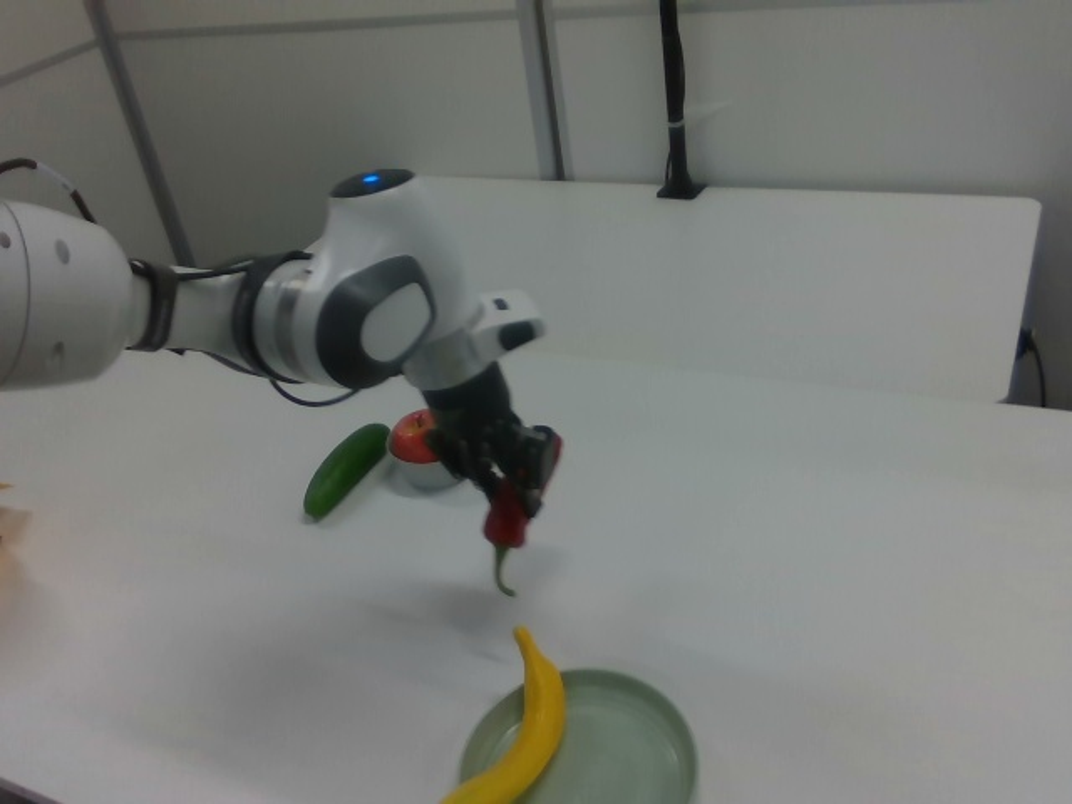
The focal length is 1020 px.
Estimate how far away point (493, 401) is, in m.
0.885
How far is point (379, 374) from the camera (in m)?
0.770
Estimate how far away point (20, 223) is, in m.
0.561
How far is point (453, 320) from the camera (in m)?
0.829
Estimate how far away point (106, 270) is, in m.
0.588
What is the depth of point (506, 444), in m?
0.915
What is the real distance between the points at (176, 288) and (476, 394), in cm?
25.8
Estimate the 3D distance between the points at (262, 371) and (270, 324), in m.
0.061
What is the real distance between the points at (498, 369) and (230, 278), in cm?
23.7
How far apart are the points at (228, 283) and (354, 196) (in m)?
0.124
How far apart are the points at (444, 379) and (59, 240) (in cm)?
34.7
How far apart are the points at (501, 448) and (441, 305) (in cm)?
16.3
